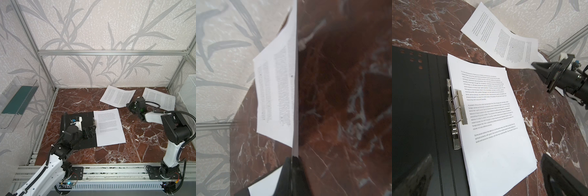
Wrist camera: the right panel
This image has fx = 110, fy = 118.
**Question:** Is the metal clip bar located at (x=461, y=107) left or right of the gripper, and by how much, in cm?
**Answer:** 4.7 to the left

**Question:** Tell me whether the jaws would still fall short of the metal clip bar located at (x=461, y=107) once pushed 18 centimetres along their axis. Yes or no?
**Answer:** no

